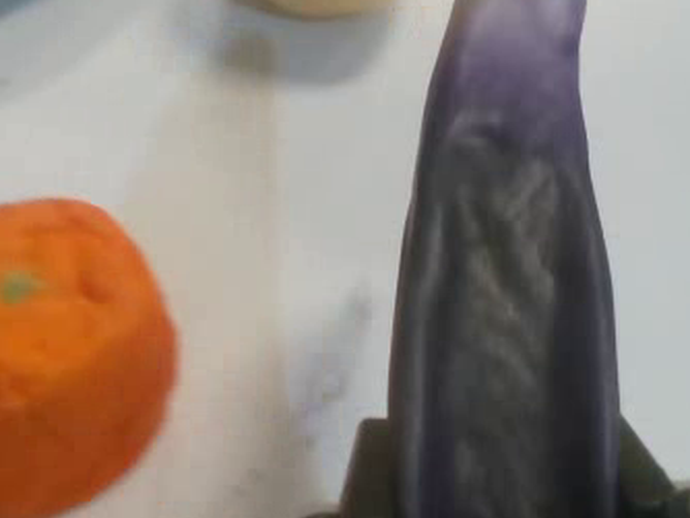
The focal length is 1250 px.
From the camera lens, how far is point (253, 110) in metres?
0.35

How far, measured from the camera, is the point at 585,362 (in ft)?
0.55

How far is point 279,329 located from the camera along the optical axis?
31.0 centimetres

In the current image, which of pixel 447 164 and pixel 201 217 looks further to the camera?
pixel 201 217

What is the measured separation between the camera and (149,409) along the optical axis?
26.5 centimetres

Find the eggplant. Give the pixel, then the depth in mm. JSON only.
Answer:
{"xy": [505, 376], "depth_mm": 167}

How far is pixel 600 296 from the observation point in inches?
6.82

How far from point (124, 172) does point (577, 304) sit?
0.18m

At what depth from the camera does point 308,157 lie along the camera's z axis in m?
0.34

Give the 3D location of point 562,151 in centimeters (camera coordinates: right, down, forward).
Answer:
(3.1, -1.5, 18.1)

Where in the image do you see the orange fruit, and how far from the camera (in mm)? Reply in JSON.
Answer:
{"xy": [29, 353], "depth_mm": 239}

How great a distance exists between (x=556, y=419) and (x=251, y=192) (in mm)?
179

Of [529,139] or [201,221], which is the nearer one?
[529,139]

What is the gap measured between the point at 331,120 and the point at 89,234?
0.368 feet

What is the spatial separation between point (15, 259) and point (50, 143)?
85 mm

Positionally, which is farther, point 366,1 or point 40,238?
point 366,1

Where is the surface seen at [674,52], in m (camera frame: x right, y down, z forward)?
(0.100, -0.063, 0.394)

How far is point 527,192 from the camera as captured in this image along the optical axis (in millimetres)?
178

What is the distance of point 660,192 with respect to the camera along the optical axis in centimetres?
36.0
